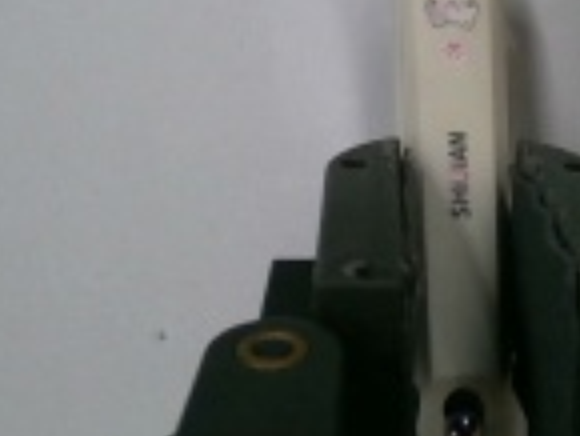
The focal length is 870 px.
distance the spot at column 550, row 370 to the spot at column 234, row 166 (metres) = 0.07
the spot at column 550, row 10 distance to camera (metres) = 0.13
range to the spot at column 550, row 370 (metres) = 0.08
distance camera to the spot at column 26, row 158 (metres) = 0.14
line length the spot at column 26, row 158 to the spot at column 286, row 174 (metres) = 0.04
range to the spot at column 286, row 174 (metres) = 0.13
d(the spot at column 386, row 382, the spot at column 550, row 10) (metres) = 0.08
